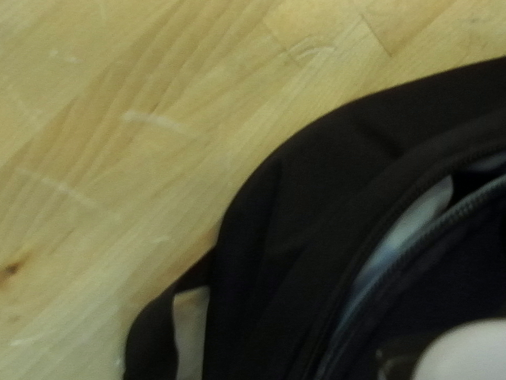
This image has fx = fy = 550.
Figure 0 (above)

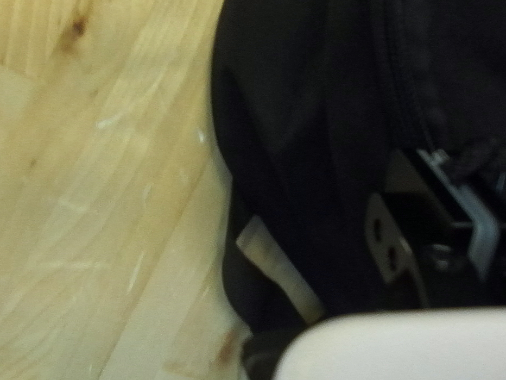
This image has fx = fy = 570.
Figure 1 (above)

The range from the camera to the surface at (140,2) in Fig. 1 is 230 mm.
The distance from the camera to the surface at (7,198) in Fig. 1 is 221 mm.
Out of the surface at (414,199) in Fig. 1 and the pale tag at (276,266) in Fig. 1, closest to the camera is the surface at (414,199) in Fig. 1.
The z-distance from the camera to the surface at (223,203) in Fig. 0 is 269 mm.
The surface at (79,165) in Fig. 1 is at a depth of 233 mm.
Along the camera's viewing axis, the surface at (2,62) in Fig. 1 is 207 mm out.
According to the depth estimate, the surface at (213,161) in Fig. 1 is 265 mm from the camera.
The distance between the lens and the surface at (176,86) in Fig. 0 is 241 mm.
